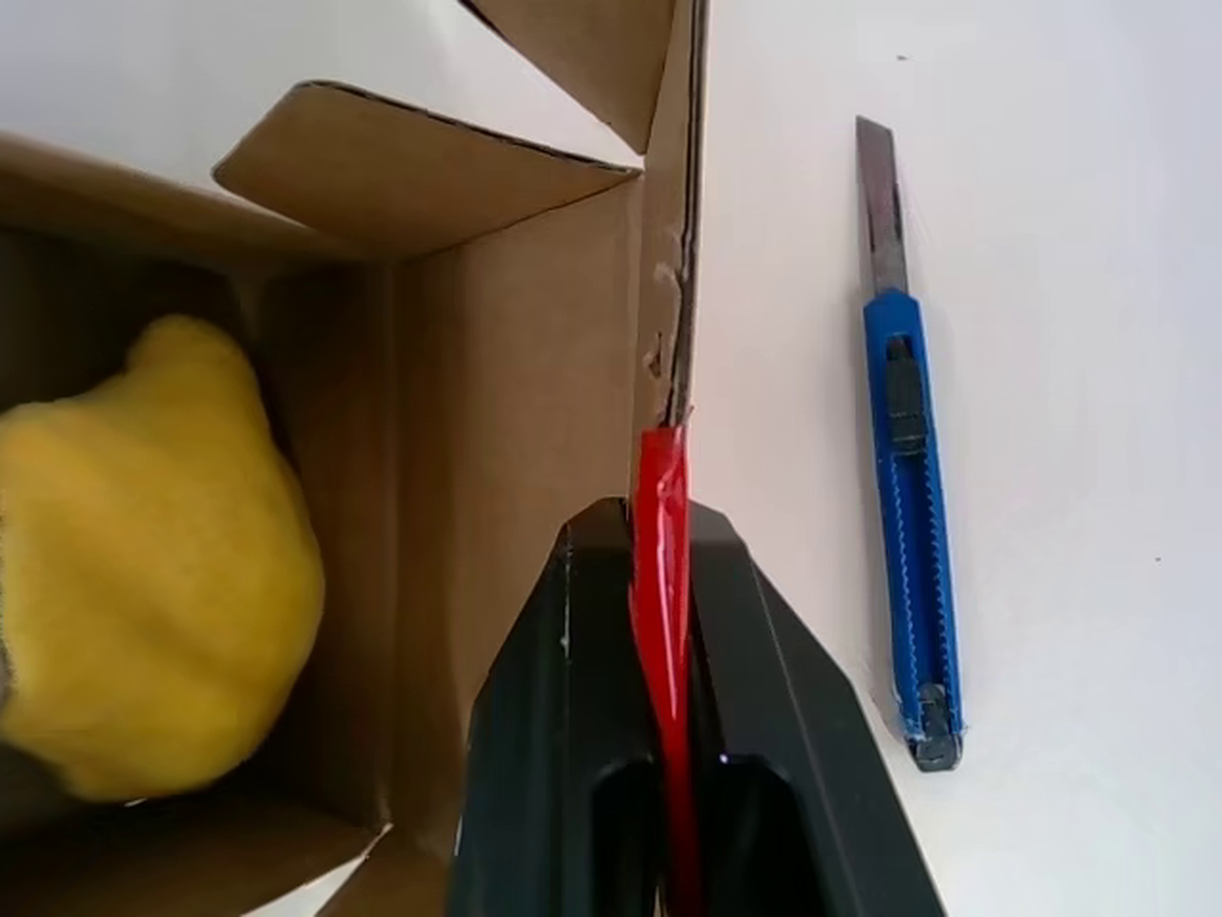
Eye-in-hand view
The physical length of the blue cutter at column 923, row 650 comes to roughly 17 centimeters.
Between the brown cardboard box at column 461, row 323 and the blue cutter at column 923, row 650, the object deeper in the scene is the blue cutter.
